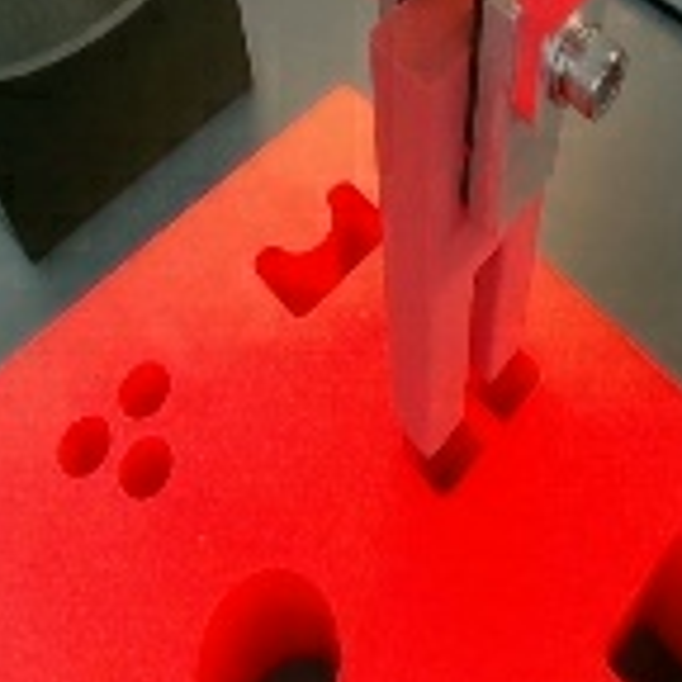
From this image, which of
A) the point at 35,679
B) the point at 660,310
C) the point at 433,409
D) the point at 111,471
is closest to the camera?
the point at 433,409

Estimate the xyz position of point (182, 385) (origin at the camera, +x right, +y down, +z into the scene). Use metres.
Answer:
(-0.046, 0.010, 0.226)

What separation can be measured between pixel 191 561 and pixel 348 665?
0.05m

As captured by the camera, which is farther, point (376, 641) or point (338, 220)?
point (338, 220)

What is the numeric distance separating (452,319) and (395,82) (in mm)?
48

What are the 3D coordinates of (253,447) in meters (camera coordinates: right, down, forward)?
(-0.024, 0.022, 0.214)

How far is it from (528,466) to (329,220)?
0.09m

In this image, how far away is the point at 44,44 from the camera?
37.2 cm

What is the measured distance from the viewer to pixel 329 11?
0.38m

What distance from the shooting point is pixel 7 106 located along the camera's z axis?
28.7cm

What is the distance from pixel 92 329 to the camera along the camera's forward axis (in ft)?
0.79

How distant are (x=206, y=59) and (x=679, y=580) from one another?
25.3 centimetres

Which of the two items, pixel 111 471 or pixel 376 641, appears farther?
pixel 111 471

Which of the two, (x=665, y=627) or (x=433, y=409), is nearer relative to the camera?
(x=433, y=409)

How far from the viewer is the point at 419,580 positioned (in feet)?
0.63

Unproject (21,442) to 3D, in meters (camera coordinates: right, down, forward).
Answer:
(-0.091, 0.022, 0.224)

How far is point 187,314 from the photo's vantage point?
238 mm

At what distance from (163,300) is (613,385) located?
0.459 feet

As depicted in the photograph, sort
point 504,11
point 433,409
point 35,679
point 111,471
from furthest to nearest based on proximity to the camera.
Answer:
point 111,471, point 35,679, point 433,409, point 504,11

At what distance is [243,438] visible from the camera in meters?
0.22

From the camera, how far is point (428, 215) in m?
0.13

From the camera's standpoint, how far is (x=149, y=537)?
0.673 feet
